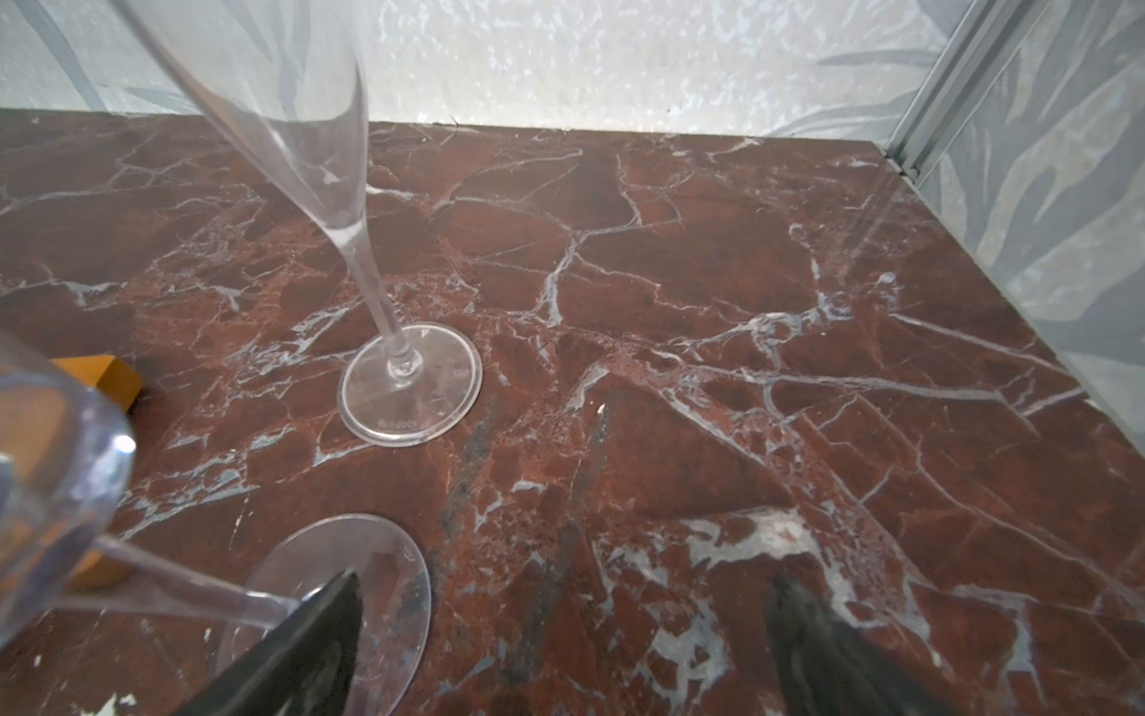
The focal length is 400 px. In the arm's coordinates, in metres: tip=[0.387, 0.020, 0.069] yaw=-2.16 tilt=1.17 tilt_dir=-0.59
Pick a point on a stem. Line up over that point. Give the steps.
Stem: pixel (164, 588)
Going straight down, the gripper lands at: (553, 634)
Gap right in the image: about -0.141 m
Gap up in the image: about 0.014 m
Image right, in the arm's axes = (cos(yaw), sin(yaw)) = (cos(-2.16), sin(-2.16)) = (-0.556, -0.831)
Image up, in the arm's axes = (-sin(yaw), cos(yaw)) = (0.831, -0.556)
Move = gap right * image right + gap up * image up = -0.141 * (-0.556, -0.831) + 0.014 * (0.831, -0.556) = (0.090, 0.109) m
Goal = tip + move = (0.387, 0.020) + (0.090, 0.109) = (0.477, 0.129) m
Length of the move = sqrt(0.090^2 + 0.109^2) = 0.141 m
Already lined up (within 0.02 m)? 0.141 >= 0.02, so no
